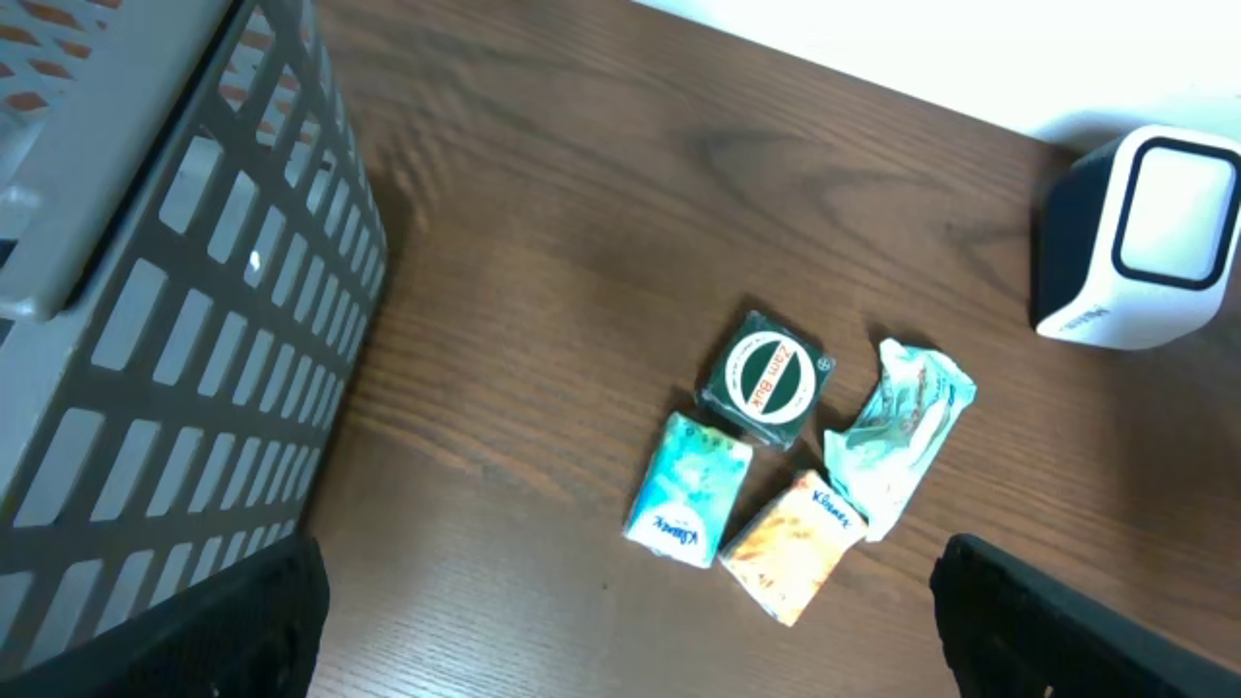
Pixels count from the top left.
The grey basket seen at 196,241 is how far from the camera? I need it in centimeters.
The grey basket seen at 196,241 sits about 16.2cm away.
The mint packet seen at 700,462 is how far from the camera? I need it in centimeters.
The mint packet seen at 700,462 sits about 35.8cm away.
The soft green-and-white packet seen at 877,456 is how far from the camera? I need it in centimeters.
The soft green-and-white packet seen at 877,456 sits about 36.3cm away.
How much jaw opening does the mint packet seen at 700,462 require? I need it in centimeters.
Close to 5.1cm.
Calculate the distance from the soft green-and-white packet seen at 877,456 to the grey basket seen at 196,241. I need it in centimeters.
Looks like 33.8cm.
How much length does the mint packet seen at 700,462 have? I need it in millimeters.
Estimated 75mm.
